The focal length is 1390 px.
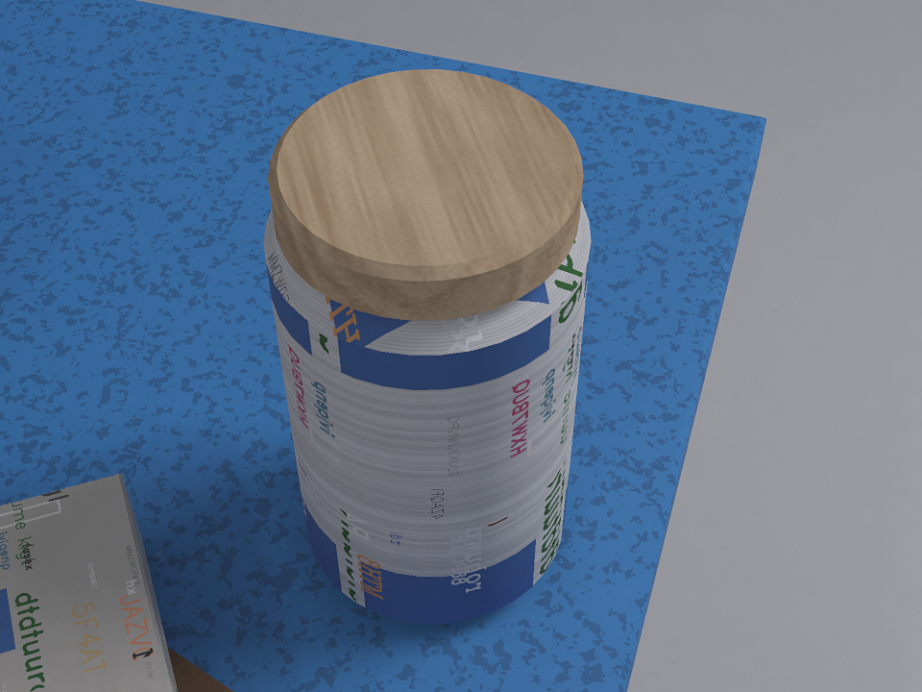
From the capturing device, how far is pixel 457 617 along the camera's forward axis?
1.141 feet

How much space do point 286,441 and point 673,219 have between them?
0.493 feet

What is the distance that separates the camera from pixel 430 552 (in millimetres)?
324

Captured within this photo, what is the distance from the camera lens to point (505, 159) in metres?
0.28

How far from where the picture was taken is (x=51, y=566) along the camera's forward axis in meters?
0.33

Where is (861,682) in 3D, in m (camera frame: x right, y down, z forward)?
(0.290, 0.244, 1.005)

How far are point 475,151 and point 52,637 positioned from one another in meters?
0.15

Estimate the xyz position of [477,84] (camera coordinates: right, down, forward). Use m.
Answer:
(0.004, -0.056, 0.296)

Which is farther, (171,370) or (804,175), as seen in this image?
(804,175)

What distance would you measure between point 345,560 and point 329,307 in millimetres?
89

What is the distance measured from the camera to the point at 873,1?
1.56 m

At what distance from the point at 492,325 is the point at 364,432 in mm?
41

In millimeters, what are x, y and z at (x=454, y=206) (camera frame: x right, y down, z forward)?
(-1, -27, 271)

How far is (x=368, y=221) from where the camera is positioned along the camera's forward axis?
268 mm

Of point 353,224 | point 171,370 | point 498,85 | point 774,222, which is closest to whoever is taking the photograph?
point 353,224

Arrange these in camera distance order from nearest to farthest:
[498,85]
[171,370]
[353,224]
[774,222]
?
[353,224], [498,85], [171,370], [774,222]

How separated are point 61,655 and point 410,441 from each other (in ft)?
0.32

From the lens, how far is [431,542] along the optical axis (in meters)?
0.32

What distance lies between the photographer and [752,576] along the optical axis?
1.06 m

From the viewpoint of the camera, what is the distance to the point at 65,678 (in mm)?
312

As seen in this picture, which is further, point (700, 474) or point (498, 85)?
point (700, 474)

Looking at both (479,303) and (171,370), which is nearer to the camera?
(479,303)
